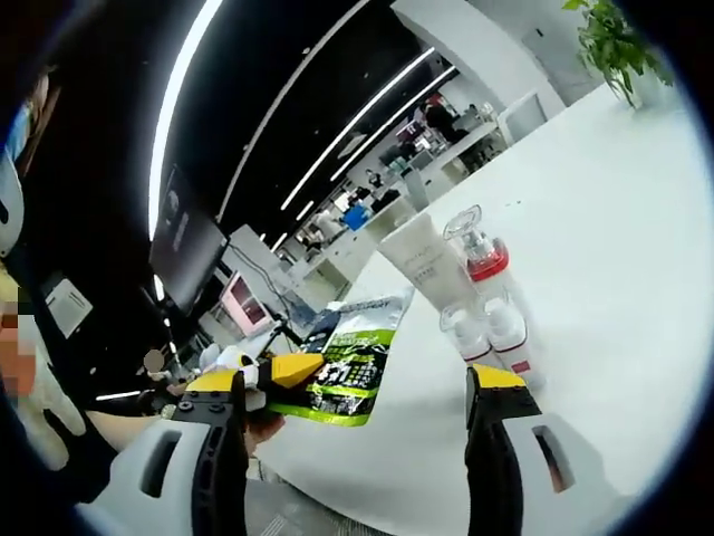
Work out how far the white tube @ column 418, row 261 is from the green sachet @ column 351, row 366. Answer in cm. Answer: 11.0 centimetres.
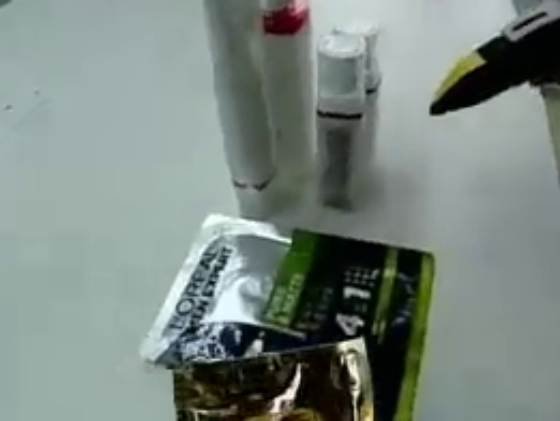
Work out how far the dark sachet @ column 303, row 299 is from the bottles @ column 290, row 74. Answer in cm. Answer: 14.5 centimetres.
